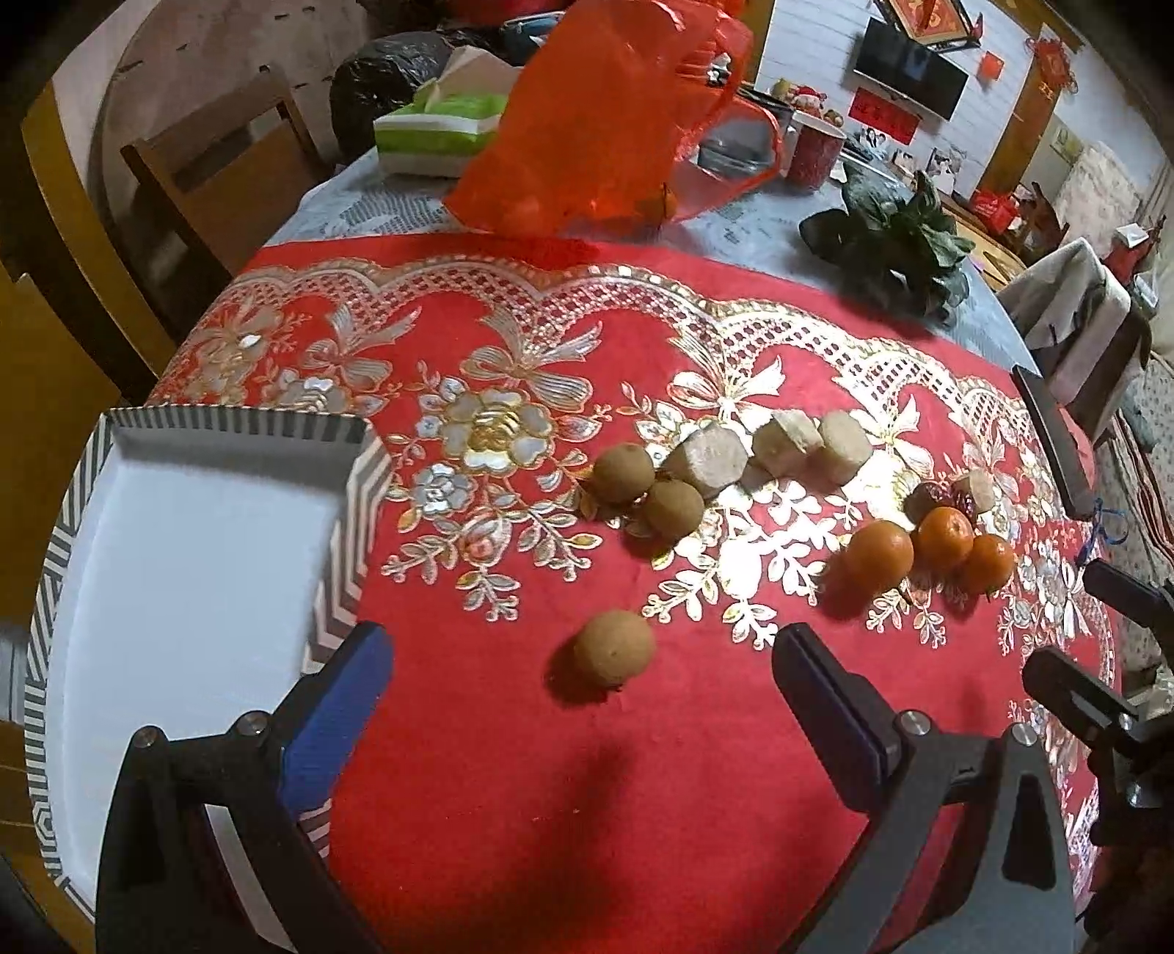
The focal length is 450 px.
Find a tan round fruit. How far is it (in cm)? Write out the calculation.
Position in the image: (617, 643)
Endpoints: (580, 668), (648, 626)
Span in the image = √((648 − 580)² + (668 − 626)²) = 80 px
True span ≈ 2.7 cm
Distance from the camera = focal length × true span / span in the image = 450 × 2.7 / 80 = 15.2 cm
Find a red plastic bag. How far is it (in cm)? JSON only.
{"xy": [609, 114], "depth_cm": 18.7}
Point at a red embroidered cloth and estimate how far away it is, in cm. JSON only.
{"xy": [511, 809], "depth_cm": 13.3}
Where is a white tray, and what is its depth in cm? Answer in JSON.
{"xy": [205, 561], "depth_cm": 16.0}
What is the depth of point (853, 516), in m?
0.195
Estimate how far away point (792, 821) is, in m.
0.132
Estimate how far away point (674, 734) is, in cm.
14.9
